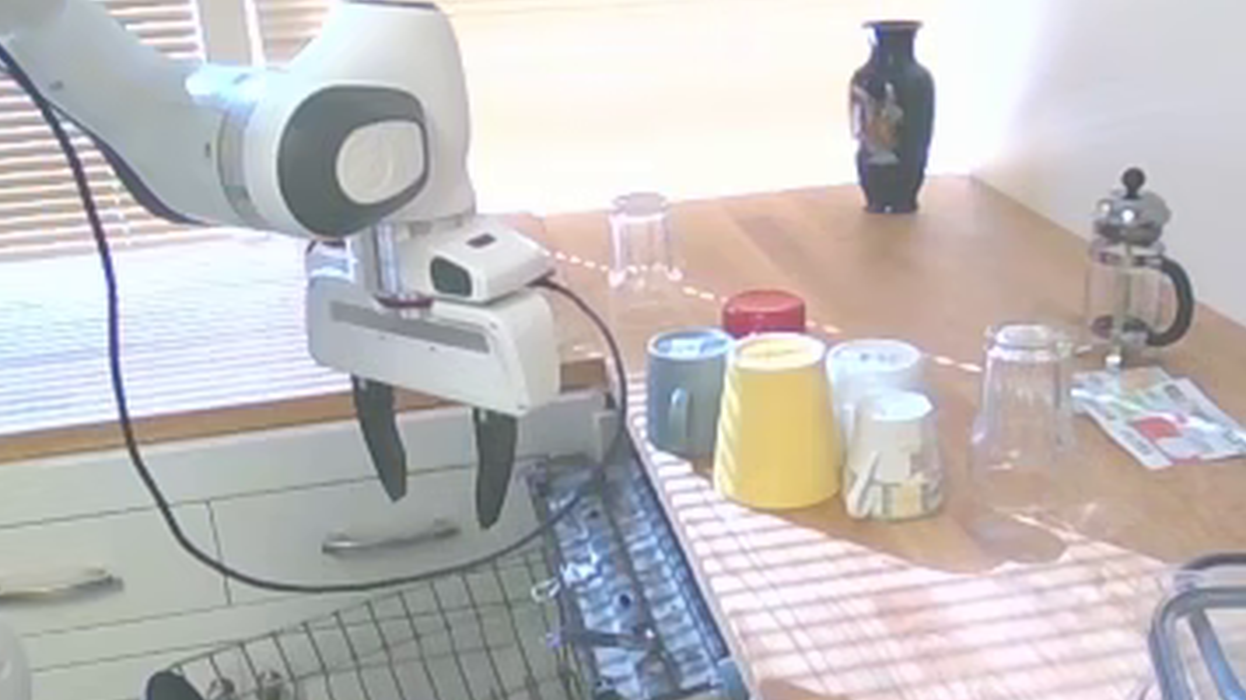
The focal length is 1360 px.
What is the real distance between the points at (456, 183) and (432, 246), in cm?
4.5
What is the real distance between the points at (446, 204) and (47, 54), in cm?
24.1
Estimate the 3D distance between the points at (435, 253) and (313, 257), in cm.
14.8
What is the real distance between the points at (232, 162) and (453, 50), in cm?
15.9
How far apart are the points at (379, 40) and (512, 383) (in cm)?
22.1
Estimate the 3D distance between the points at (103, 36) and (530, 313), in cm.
28.9
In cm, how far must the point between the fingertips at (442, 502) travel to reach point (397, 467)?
4.4
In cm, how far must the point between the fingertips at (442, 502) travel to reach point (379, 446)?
6.0
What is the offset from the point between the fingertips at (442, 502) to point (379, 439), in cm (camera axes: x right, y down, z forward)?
-4.4, -4.5, -0.2
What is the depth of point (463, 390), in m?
0.89
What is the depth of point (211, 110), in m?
0.77
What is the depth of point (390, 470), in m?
0.98
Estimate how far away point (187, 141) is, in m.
0.78
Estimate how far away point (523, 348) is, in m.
0.86
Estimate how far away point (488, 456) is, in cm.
91.3
